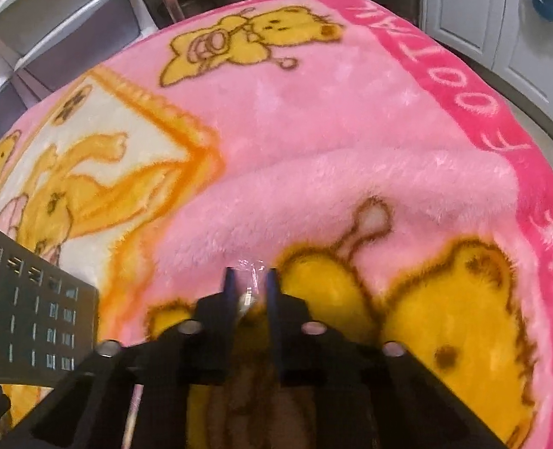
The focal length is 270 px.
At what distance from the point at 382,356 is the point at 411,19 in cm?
151.6

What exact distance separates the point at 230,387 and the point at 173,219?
0.309 ft

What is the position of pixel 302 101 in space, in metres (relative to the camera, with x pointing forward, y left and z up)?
(0.177, -0.020, 0.089)

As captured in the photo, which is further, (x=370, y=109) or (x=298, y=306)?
(x=370, y=109)

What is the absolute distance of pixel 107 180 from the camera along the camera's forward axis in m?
0.179

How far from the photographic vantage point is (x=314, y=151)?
6.07 inches

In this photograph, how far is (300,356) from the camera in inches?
2.83

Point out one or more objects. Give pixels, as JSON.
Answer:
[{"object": "blanket", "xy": [339, 144]}]

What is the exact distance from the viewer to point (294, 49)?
0.213m

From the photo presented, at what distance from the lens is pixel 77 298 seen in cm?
11.7

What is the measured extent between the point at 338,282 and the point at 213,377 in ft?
0.241

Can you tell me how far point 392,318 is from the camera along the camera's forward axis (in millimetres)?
109

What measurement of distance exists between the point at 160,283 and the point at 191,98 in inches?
6.32

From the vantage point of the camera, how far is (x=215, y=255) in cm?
13.2

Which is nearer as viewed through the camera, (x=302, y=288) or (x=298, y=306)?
(x=298, y=306)

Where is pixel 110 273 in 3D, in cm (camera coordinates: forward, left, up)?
(13.8, 10.2, -3.2)

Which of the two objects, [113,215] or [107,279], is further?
[113,215]

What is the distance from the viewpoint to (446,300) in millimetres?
105
